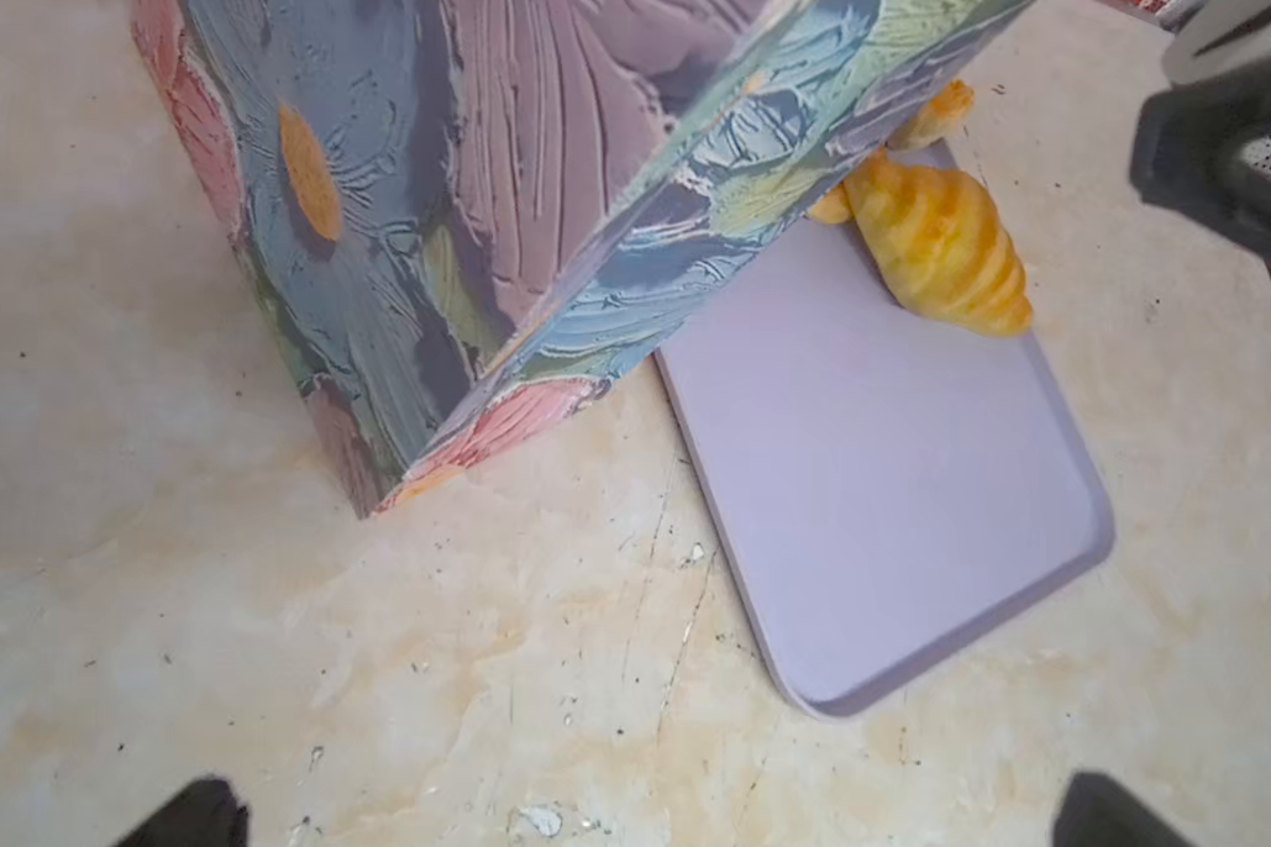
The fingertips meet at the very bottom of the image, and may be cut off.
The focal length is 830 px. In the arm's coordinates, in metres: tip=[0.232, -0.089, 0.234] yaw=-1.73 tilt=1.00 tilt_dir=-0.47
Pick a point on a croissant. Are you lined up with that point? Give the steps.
Croissant: pixel (923, 214)
Spot straight below the gripper: (351, 816)
Gap right in the image: about 0.246 m
Gap up in the image: about 0.261 m
Image right, in the arm's axes = (cos(yaw), sin(yaw)) = (cos(-1.73), sin(-1.73)) = (-0.159, -0.987)
Image up, in the arm's axes = (-sin(yaw), cos(yaw)) = (0.987, -0.159)
Move = gap right * image right + gap up * image up = 0.246 * (-0.159, -0.987) + 0.261 * (0.987, -0.159) = (0.218, -0.284) m
Target = tip + move = (0.232, -0.089) + (0.218, -0.284) = (0.450, -0.373) m
Length of the move = sqrt(0.218^2 + (-0.284)^2) = 0.358 m
Lined up (within 0.02 m)? 0.358 >= 0.02, so no
